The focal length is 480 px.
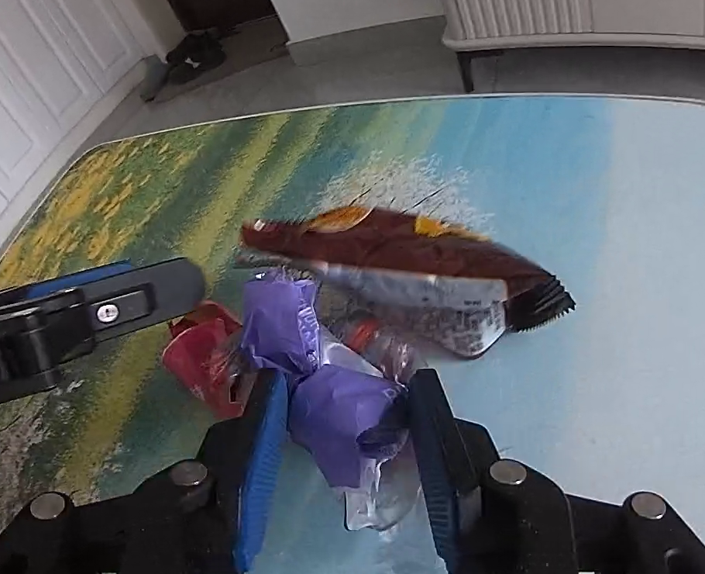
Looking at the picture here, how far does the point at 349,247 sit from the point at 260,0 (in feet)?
7.323

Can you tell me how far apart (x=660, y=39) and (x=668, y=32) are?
0.027 meters

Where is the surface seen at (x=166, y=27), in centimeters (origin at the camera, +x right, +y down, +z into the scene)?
(-94.9, -131.3, 204.3)

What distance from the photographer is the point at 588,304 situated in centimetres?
15.5

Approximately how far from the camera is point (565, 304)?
0.119 m

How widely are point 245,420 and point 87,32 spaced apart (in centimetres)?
242.1

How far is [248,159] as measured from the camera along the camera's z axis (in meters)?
0.294

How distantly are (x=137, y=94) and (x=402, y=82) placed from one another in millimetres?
1485

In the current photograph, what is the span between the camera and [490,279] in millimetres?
127

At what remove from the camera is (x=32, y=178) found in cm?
168.0

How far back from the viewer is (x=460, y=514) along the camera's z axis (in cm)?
7.2

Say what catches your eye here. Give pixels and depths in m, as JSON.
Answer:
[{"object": "dark brown foil snack bag", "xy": [401, 258], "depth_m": 0.144}, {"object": "rounded table", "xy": [665, 344], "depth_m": 0.135}, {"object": "crumpled purple plastic wrapper", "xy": [347, 406], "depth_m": 0.111}]

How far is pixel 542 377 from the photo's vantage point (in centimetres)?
14.7

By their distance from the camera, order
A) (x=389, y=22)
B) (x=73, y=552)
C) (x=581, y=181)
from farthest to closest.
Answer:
(x=389, y=22) → (x=581, y=181) → (x=73, y=552)

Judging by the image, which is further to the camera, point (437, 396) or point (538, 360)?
point (538, 360)

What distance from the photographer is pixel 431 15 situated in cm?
118.5

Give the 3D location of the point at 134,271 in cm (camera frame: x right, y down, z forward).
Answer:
(-6.8, -0.4, 13.8)

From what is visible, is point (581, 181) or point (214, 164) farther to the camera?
point (214, 164)
